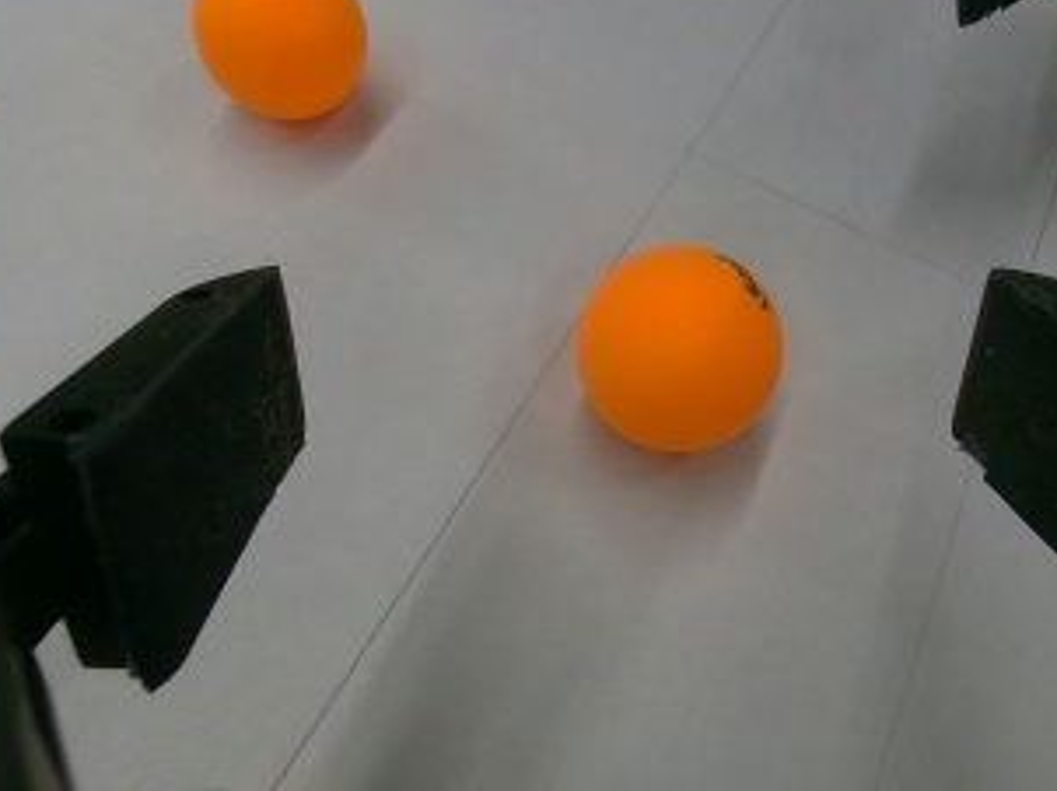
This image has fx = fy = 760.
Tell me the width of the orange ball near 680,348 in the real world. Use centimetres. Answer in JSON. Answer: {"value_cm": 3.8}
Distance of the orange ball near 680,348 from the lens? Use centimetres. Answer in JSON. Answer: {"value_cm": 13.3}
